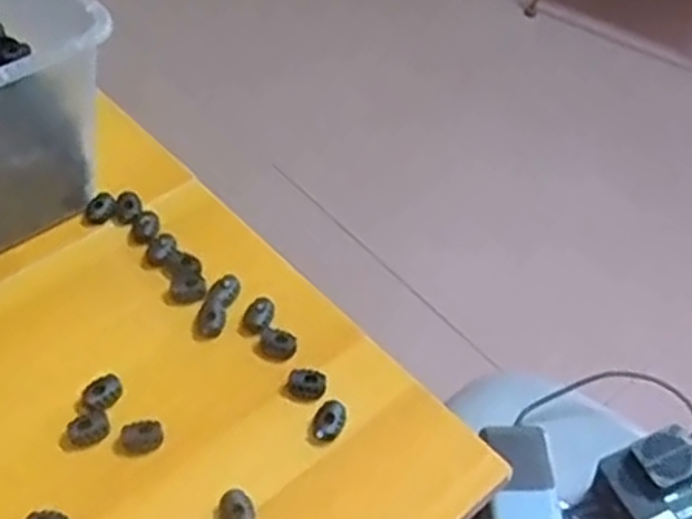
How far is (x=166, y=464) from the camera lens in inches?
19.62

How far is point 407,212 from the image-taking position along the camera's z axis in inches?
84.65

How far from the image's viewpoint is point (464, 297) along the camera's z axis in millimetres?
2259

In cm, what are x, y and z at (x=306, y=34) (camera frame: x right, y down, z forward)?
(-8.3, -47.7, 194.3)

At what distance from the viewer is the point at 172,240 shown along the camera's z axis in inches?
23.38

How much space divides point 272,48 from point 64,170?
1449 millimetres

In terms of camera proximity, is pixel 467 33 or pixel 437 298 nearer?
pixel 467 33

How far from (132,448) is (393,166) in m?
1.635

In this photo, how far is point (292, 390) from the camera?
0.529m

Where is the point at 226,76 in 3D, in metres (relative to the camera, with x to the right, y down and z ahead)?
(-0.263, -0.404, 2.026)

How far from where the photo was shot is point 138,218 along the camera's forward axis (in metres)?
0.608

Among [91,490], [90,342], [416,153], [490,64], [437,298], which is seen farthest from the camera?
[437,298]

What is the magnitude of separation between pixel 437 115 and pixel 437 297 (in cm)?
51.0

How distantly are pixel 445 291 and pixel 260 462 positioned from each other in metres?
1.782

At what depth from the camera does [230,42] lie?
77.03 inches

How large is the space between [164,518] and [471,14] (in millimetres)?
1410

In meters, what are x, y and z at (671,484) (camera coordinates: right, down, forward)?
(0.238, 0.164, 0.661)

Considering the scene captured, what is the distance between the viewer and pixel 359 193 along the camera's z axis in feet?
7.101

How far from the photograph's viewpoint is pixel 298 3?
1.891 metres

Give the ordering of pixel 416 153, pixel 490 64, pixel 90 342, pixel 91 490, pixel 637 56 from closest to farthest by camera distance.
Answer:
pixel 91 490 → pixel 90 342 → pixel 637 56 → pixel 490 64 → pixel 416 153

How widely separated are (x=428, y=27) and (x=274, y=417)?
1395 millimetres

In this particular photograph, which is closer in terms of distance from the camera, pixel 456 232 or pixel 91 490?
pixel 91 490
